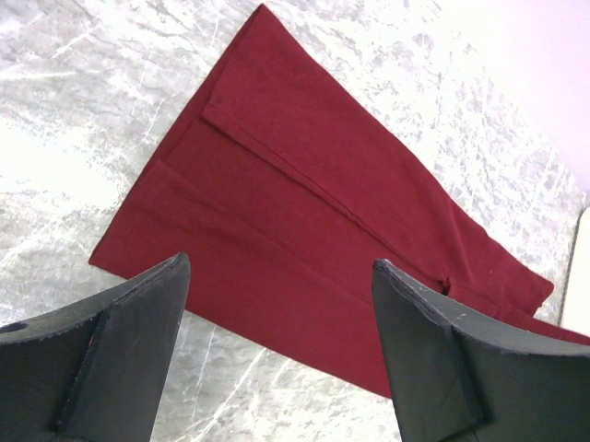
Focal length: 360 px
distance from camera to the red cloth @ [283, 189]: 338 millimetres.
